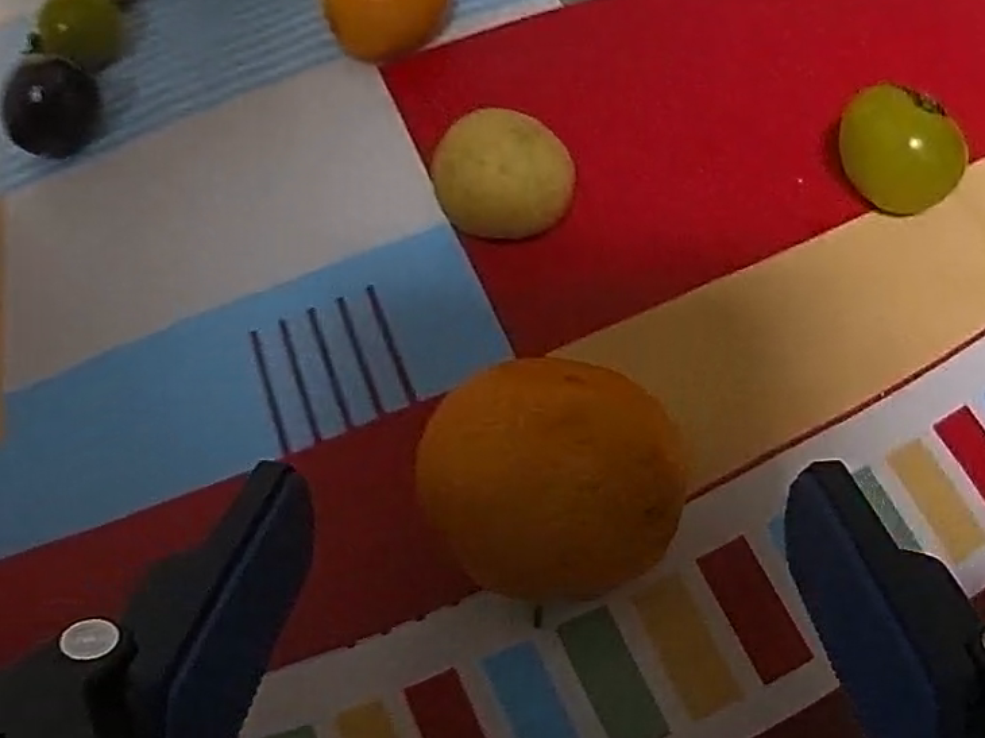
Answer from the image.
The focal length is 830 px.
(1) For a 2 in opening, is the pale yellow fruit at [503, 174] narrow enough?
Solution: yes
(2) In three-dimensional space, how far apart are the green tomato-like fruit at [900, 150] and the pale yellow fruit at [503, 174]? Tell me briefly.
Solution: Estimated: 3.3 in.
